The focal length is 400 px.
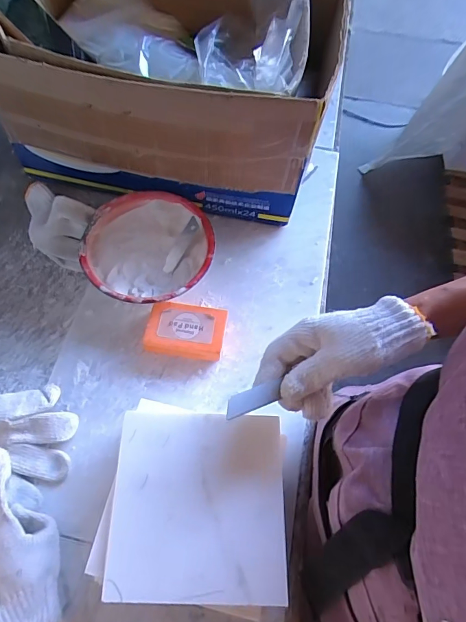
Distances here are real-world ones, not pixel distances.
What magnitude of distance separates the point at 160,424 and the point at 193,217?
0.265m

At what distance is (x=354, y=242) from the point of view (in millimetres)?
1475

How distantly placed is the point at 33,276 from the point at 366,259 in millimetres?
1219

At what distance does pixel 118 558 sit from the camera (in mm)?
337

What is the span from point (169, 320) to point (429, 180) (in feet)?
4.078

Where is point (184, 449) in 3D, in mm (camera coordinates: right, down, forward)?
(-46, 130, 381)

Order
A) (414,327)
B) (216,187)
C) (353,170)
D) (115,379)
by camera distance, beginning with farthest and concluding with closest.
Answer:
(353,170)
(216,187)
(115,379)
(414,327)

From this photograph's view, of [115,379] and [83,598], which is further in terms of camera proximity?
[115,379]

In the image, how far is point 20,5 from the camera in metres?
0.467

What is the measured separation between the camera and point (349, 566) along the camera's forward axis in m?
0.318

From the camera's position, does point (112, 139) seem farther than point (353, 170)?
No

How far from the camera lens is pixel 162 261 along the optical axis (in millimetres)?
518

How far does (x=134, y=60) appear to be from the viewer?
1.699 feet

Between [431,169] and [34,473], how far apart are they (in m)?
1.421

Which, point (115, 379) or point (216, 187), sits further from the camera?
point (216, 187)

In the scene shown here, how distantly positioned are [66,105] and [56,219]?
0.136 m

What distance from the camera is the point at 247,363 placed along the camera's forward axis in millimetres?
492

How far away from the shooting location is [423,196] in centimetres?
140.3

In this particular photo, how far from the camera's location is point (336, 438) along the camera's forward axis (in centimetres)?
38.3

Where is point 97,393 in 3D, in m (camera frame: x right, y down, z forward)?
(-0.159, 0.095, 0.462)

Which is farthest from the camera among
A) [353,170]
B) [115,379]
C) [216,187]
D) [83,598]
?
[353,170]

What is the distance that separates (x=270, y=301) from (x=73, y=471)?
0.305 m

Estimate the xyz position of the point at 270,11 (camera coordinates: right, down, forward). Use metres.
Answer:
(0.049, -0.401, 0.530)
